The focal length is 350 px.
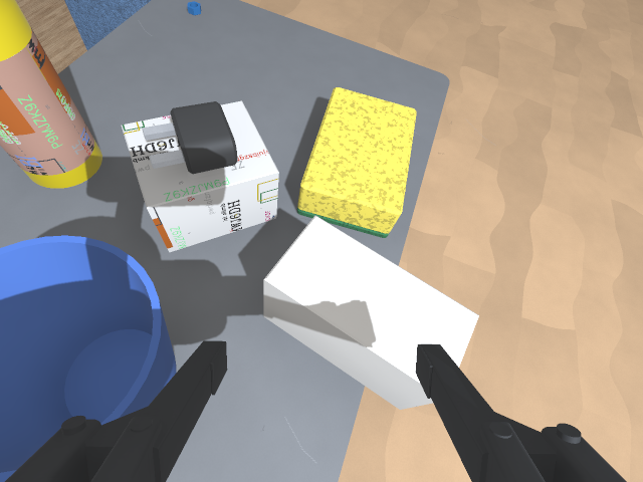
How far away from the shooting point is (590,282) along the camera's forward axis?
285 mm

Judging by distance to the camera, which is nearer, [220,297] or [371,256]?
[371,256]

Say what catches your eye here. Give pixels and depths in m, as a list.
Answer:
- charger [196, 139]: 0.197 m
- block [363, 311]: 0.176 m
- box [207, 193]: 0.210 m
- nut [194, 8]: 0.373 m
- sponge [359, 164]: 0.261 m
- cup [74, 339]: 0.196 m

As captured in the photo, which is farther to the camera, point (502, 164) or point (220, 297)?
point (502, 164)

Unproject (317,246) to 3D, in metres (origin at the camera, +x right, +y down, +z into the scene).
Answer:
(-0.002, 0.003, 0.190)

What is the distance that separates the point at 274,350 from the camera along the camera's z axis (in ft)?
0.735

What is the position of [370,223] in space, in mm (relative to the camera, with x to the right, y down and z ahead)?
(36, -13, 262)

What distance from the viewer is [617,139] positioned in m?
0.381

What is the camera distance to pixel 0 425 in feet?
0.473

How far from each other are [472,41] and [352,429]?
1.484ft

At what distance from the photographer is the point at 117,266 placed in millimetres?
154

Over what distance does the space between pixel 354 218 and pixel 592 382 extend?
0.655 ft

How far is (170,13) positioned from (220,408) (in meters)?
0.390

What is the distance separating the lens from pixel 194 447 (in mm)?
193

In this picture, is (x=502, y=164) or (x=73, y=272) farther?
(x=502, y=164)

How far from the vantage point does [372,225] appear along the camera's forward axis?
0.866 ft

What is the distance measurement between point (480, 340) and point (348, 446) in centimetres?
11.6

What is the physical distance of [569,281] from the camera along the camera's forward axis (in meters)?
0.283
